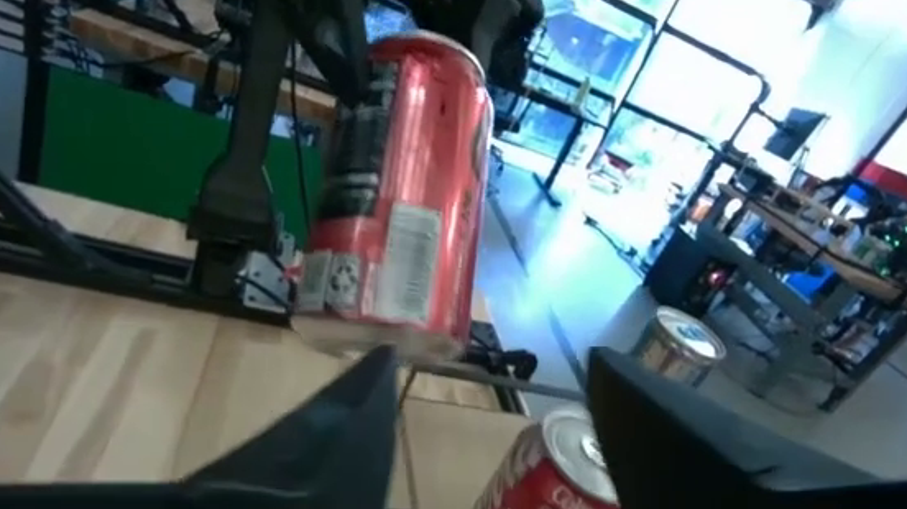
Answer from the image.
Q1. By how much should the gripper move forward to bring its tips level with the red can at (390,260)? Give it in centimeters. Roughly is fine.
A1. Approx. 8 centimeters.

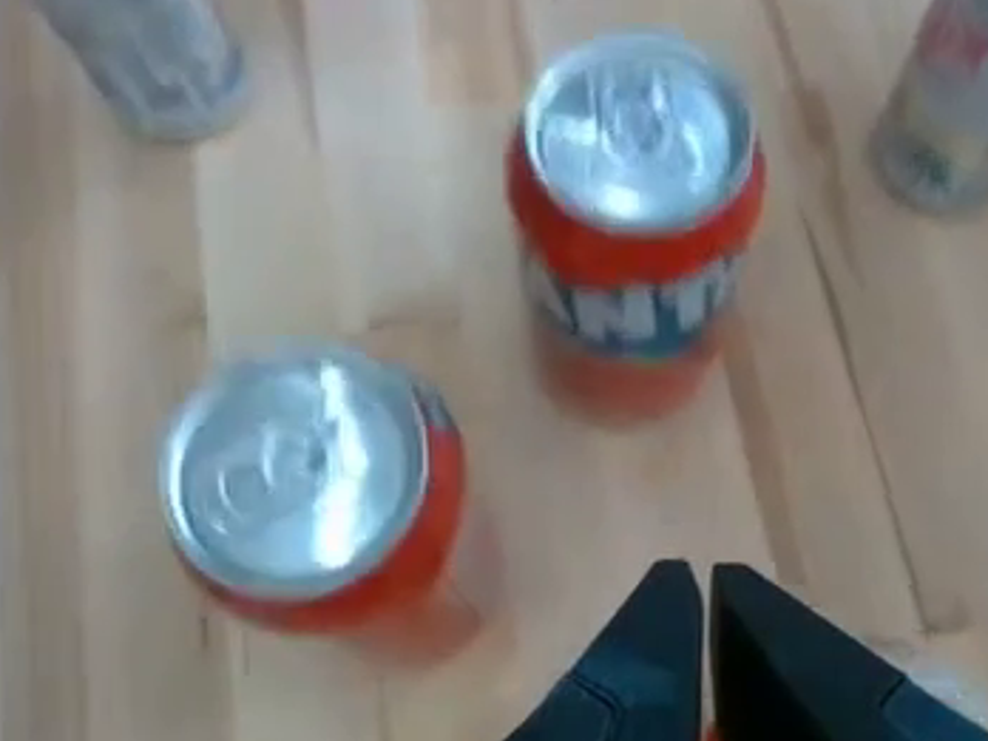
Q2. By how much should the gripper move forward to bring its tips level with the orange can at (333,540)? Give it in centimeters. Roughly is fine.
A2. Approx. 7 centimeters.

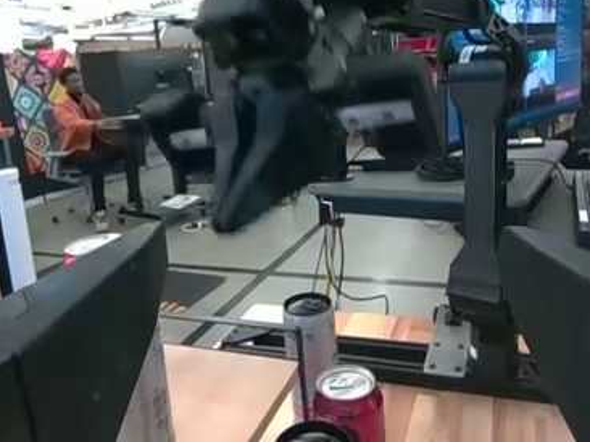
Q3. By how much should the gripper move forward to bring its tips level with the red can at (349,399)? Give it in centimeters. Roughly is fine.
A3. Approx. 26 centimeters.

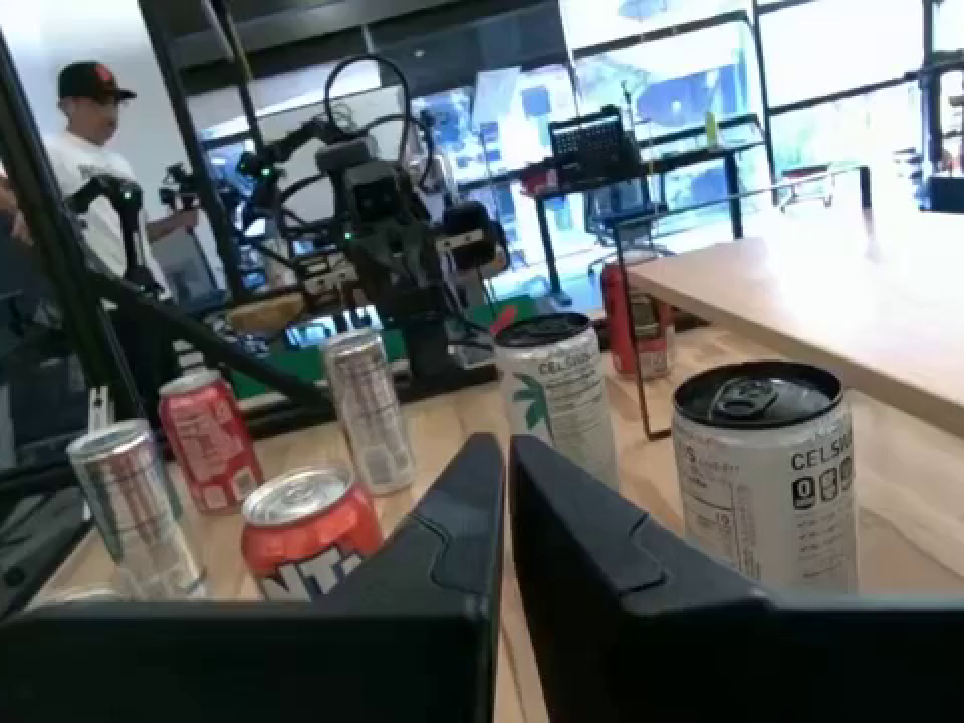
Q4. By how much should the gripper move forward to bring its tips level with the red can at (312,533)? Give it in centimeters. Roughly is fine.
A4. Approx. 16 centimeters.

